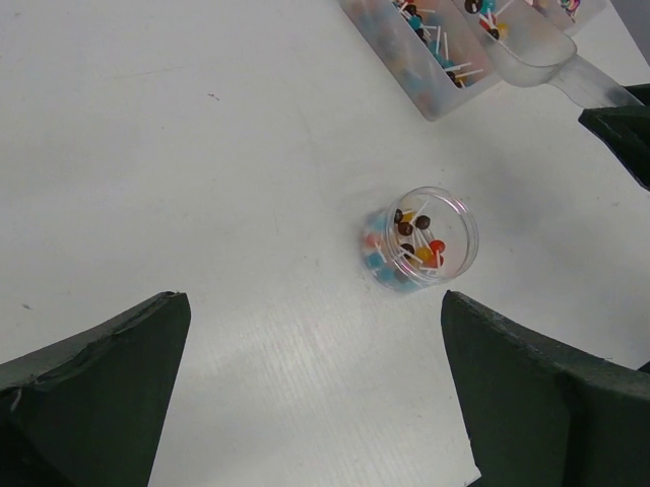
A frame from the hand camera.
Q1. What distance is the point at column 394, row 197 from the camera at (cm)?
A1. approximately 43.9 cm

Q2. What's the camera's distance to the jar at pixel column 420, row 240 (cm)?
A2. approximately 42.0 cm

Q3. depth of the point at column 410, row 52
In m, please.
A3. approximately 0.448 m

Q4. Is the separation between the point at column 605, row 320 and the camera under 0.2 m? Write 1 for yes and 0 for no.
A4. 0

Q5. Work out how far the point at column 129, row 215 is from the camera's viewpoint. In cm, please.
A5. approximately 35.8 cm

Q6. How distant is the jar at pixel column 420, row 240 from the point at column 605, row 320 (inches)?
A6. approximately 9.2 in

